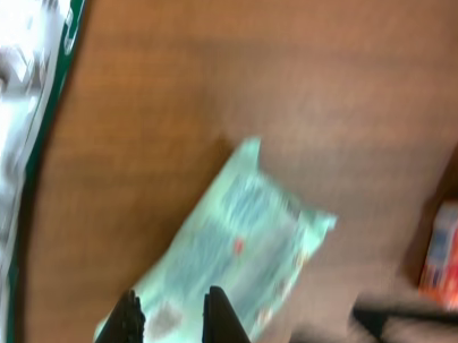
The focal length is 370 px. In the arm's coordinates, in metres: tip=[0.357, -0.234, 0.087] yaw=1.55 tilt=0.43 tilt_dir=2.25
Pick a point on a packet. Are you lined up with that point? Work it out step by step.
Packet: pixel (248, 237)
Going straight down, the gripper lands at: (116, 210)
Gap right in the picture ≈ 0.063 m
Gap up in the picture ≈ -0.012 m
Picture right, in the arm's axes = (cos(yaw), sin(yaw)) = (cos(1.55), sin(1.55)) = (0.021, 1.000)
Picture up, in the arm's axes = (-sin(yaw), cos(yaw)) = (-1.000, 0.021)
Move = gap right × picture right + gap up × picture up = 0.063 × (0.021, 1.000) + (-0.012) × (-1.000, 0.021) = (0.013, 0.063) m
Target = tip + move = (0.357, -0.234) + (0.013, 0.063) = (0.370, -0.171) m
Length of the move = √(0.013² + 0.063²) = 0.064 m
Lined up (within 0.02 m)? 0.064 ≥ 0.02, so no
